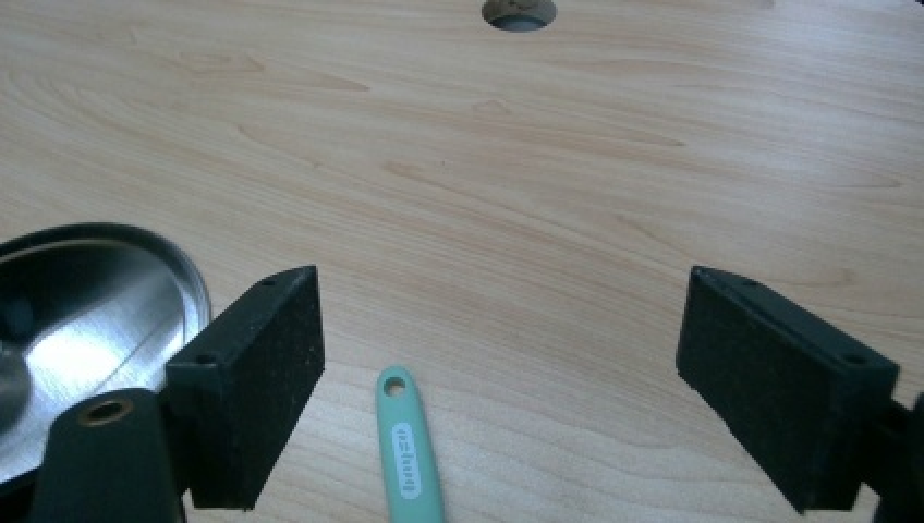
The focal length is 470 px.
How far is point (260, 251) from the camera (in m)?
0.213
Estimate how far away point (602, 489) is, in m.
0.157
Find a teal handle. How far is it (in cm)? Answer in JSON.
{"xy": [406, 447], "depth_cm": 15.8}
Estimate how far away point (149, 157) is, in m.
0.249
